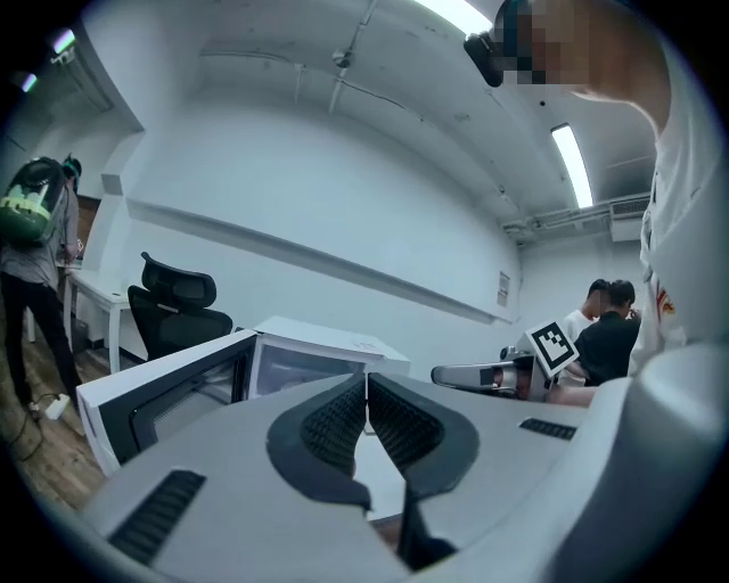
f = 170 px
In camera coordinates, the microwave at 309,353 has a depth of 41 cm.
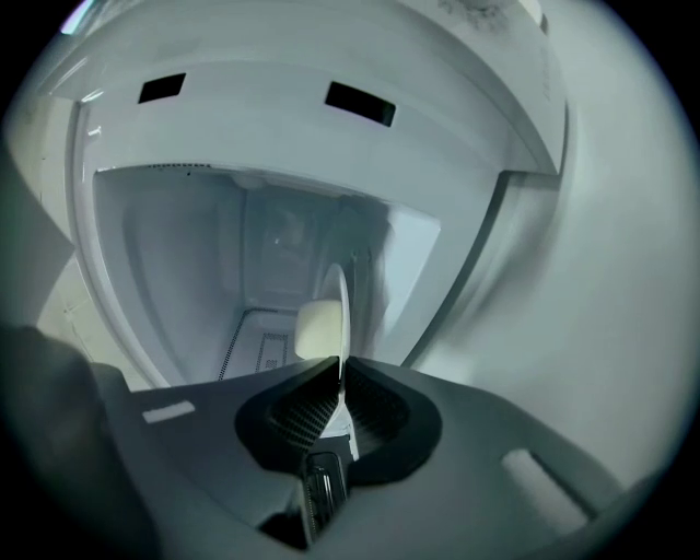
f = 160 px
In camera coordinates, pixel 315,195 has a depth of 27 cm.
